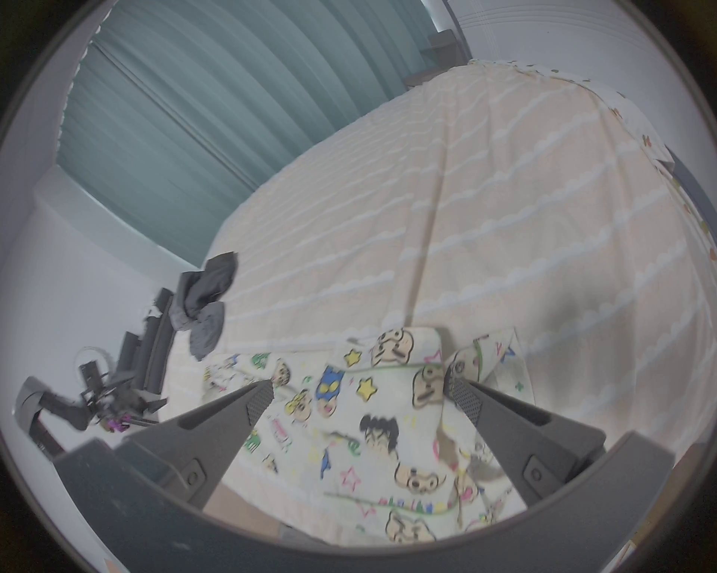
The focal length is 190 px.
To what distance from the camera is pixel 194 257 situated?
6.942 ft

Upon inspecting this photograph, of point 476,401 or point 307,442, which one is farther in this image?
point 307,442

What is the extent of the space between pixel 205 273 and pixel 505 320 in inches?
33.84

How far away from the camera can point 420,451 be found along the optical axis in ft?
0.378

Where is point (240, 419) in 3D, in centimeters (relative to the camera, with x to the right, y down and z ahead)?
(-4.7, 5.3, 6.1)

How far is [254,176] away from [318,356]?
169.9 centimetres

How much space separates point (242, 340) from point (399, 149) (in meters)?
0.614

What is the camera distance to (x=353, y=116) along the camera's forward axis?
1057mm

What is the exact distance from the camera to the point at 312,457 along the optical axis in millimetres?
192

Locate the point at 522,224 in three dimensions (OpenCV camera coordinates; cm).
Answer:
(20.8, -7.9, 19.2)

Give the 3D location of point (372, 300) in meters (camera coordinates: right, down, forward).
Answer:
(0.020, 0.019, 0.269)

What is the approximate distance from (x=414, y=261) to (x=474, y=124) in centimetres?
33.1

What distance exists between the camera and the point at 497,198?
0.223 meters

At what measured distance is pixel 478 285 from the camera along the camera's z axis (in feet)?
0.663

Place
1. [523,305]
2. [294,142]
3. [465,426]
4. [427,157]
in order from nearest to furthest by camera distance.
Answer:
[465,426]
[523,305]
[427,157]
[294,142]

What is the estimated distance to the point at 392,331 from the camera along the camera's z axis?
0.194m

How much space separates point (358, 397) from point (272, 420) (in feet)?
0.567

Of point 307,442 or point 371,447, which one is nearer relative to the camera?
point 371,447

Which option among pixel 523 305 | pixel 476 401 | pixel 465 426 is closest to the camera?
pixel 476 401

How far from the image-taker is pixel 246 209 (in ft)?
3.436

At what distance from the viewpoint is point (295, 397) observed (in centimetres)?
22.6

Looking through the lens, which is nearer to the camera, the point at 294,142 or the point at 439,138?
the point at 439,138

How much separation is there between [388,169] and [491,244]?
316mm
